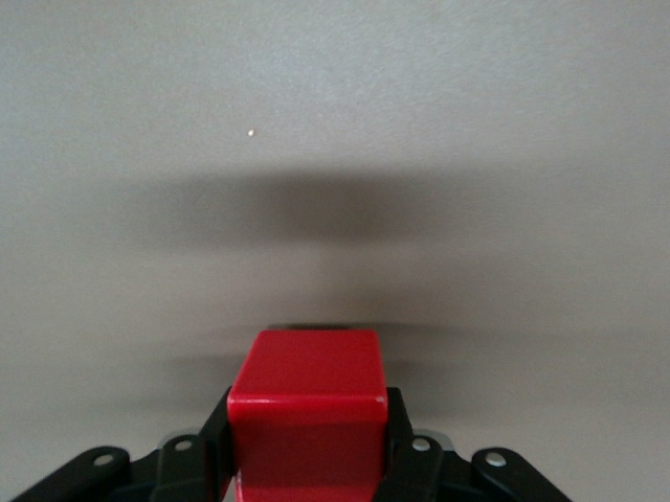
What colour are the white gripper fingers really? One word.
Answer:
Black
How far into the scene is the red block located at column 308, row 413, counting from the camera, in cm? Roughly is fine.
Answer:
12 centimeters
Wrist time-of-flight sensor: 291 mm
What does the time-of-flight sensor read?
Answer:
The time-of-flight sensor reads 291 mm.
Find the real distance, not the image one, between the point at column 446, row 74 and the red block located at column 308, row 413. [cm] Roughly is fine.
Answer:
13 centimeters
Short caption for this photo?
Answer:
Gripper holding a block
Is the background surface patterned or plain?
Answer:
Plain, with soft shadows
What distance separates the point at column 211, row 48 from the point at column 172, row 483, in cm? Roughly is fine.
Answer:
14 centimeters
